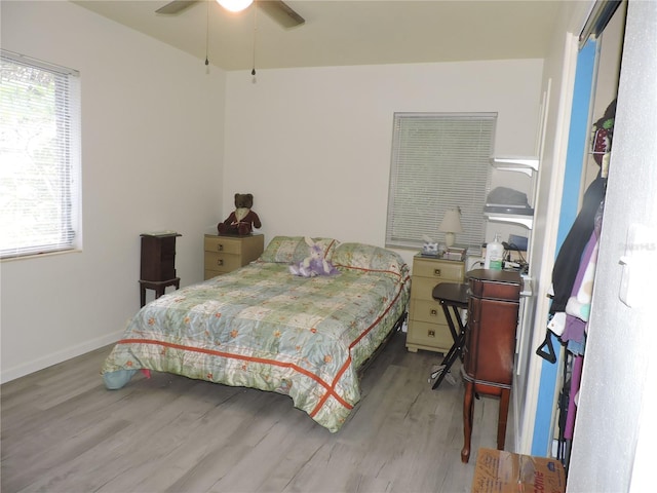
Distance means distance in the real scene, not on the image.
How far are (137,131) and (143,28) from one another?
82cm

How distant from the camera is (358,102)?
4641mm

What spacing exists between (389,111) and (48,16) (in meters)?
2.83

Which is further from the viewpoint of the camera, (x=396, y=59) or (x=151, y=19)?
(x=396, y=59)

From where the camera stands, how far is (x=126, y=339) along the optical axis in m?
3.09

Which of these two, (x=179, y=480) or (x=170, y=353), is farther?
(x=170, y=353)

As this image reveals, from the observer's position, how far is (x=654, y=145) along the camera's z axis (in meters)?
0.74

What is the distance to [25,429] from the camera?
2.55 meters

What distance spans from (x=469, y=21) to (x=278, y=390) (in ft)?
9.12

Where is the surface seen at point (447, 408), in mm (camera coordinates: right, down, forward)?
(764, 1042, 3043)

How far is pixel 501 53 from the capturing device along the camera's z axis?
3996mm

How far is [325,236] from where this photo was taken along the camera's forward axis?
16.1 feet

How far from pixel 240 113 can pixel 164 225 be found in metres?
1.53

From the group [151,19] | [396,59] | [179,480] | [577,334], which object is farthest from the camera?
[396,59]

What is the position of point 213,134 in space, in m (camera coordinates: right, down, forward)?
(-1.22, -1.19, 5.00)

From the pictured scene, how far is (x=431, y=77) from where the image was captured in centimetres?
438

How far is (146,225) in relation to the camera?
165 inches

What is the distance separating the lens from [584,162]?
2090mm

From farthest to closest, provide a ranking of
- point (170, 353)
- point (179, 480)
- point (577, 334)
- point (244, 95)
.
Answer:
1. point (244, 95)
2. point (170, 353)
3. point (179, 480)
4. point (577, 334)

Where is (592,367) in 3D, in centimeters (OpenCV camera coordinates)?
(60, 28, 108)

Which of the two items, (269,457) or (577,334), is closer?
(577,334)

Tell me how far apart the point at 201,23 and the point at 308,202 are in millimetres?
1978

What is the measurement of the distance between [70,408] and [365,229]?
9.66 ft
